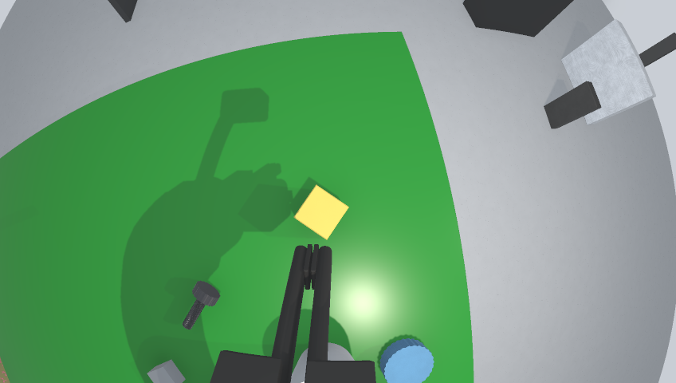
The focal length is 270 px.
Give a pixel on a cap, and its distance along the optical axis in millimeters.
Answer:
(406,361), 244 millimeters

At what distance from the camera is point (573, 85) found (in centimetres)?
132.6

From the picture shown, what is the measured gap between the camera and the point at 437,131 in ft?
3.82

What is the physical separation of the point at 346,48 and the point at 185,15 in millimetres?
1503

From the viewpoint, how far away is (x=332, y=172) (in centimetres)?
28.8

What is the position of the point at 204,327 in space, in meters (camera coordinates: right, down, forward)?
(-0.152, 0.155, 0.252)

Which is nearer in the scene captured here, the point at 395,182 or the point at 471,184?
the point at 395,182

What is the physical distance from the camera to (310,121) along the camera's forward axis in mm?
294

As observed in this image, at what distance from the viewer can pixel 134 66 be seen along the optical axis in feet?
3.59

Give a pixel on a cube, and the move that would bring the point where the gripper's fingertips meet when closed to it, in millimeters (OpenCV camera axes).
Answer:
[322, 212], offset (-6, -4, 143)

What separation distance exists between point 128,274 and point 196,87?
9.86 inches

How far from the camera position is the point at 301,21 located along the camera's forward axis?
119.6 centimetres

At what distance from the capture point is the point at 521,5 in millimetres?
1040

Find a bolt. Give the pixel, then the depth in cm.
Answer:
(203,297), 23.1 cm

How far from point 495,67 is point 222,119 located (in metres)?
1.57

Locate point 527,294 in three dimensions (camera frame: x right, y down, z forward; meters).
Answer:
(0.999, 0.538, 1.093)

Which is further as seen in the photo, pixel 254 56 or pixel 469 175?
pixel 469 175

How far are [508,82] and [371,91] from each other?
1.44m

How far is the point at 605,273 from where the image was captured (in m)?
1.16

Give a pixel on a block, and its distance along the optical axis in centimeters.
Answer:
(165,374), 21.7 centimeters
